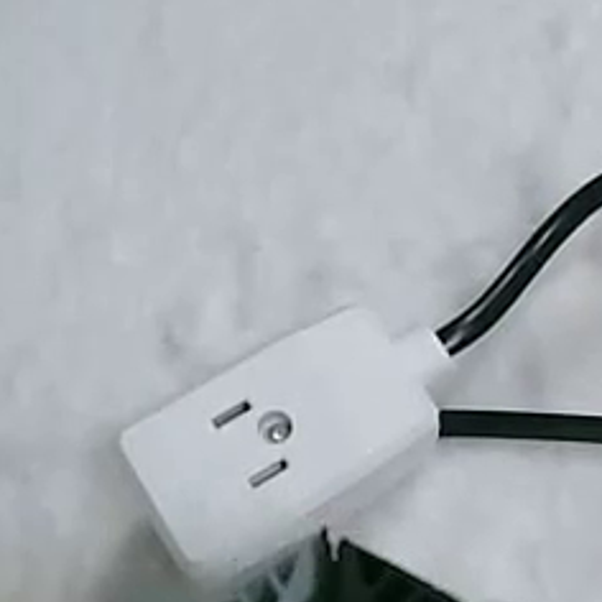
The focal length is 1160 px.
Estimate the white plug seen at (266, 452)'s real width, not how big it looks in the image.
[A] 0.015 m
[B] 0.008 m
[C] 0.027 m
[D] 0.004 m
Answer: [C]
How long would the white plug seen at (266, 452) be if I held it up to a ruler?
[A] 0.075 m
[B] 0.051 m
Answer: [B]
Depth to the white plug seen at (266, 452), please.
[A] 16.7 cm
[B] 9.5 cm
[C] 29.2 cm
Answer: [A]
